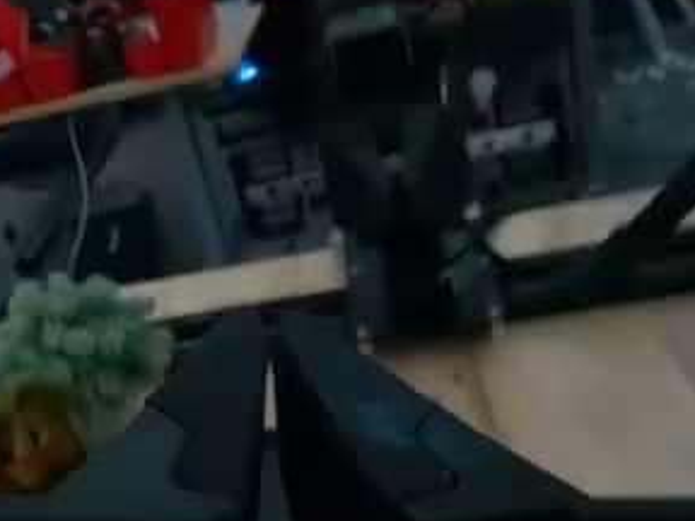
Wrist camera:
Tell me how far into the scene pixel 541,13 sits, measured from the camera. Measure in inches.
Close to 103.2 inches.
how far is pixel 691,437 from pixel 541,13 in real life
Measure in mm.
Just about 2306 millimetres.
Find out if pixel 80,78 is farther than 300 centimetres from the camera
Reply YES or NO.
NO
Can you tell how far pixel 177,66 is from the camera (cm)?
Somewhere near 203.4 centimetres.
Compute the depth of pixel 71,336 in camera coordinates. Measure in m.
It's roughly 0.546 metres from the lens.
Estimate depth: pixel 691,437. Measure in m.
It's about 0.542 metres away.
